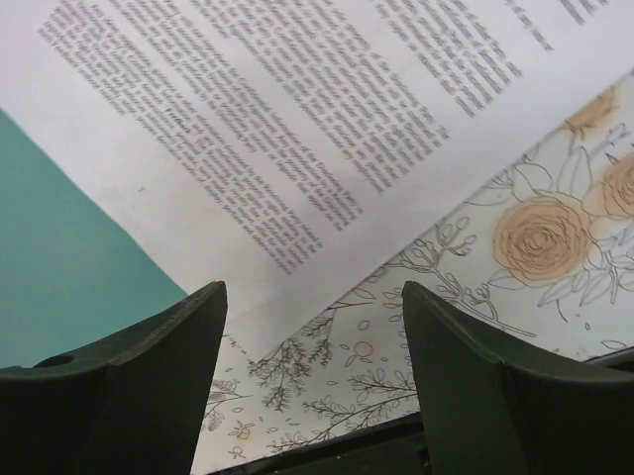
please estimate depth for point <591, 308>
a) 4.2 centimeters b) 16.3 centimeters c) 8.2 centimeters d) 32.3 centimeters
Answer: b)
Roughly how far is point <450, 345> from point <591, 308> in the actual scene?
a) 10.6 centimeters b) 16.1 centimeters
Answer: a)
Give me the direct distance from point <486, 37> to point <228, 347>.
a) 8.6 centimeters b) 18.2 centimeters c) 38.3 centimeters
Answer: b)
